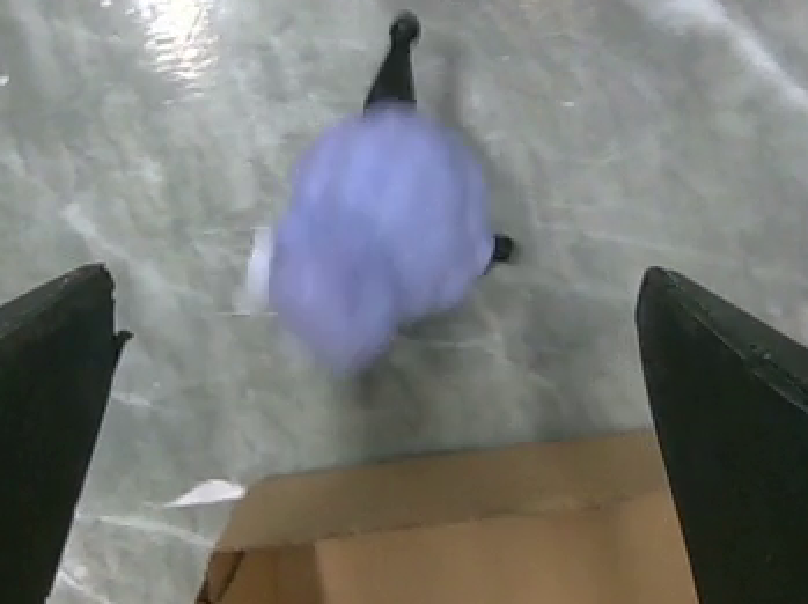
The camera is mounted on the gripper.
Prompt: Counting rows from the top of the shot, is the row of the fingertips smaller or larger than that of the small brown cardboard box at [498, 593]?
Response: Smaller.

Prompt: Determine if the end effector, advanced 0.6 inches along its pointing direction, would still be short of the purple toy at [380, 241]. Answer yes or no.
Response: Yes.

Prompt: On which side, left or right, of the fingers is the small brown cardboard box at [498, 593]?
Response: Right.

